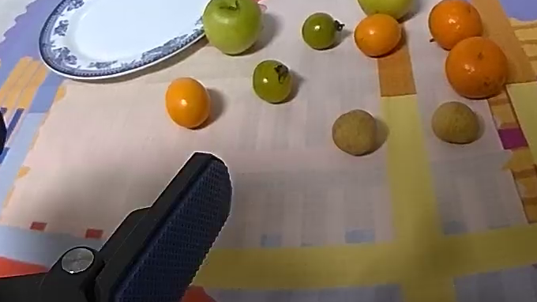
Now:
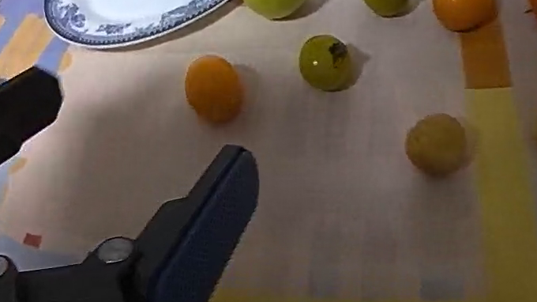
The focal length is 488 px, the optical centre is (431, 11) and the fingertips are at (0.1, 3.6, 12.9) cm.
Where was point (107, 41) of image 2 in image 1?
[97, 74]
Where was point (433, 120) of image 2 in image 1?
[351, 114]
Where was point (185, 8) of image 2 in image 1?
[161, 47]
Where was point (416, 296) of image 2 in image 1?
[341, 241]
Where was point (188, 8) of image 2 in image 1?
[163, 47]
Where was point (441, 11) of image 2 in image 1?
[360, 42]
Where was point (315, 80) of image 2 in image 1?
[265, 94]
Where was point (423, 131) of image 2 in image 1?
[344, 121]
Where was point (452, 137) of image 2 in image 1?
[365, 125]
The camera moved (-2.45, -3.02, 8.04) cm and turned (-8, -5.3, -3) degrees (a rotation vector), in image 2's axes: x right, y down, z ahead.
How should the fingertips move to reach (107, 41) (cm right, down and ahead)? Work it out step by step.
Match in image 1: (97, 74)
Lens distortion: too large to triangulate
Estimated depth ≈ 27.0 cm
Right of the camera ≈ -21.5 cm
Down from the camera ≈ 2.0 cm
Offset = (right, down, depth) − fingertips = (-21.5, 2.0, 27.0) − (0.1, 3.6, 12.9) = (-21.6, -1.6, 14.1) cm
Between the fingers? no
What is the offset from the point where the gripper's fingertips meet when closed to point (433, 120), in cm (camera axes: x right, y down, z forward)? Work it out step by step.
Match in image 1: (351, 114)
Lens distortion: small
Without the rotation = (351, 114) rotated by (8, 5.3, 3) degrees = (395, 41)
Disparity in y = 41 − 120 = -79 px
Pixels from centre = 41 − 11 = 30 px
Depth = (focal length × move down − pixels from centre × move ahead) / disparity = (488 × (-3.02) − 30 × 8.04) / (-79) = (-1473.76 − 241.2) / (-79) = -1714.96 / (-79) = 21.7 cm
Right of the camera = (x − centre x) × depth / focal length = (433 − 431) × 21.7 / 488 = 0.1 cm
Down from the camera = (y − centre y) × depth / focal length = (120 − 11) × 21.7 / 488 = 4.8 cm
Offset = (right, down, depth) − fingertips = (0.1, 4.8, 21.7) − (0.1, 3.6, 12.9) = (0.0, 1.2, 8.8) cm
Between the fingers? no
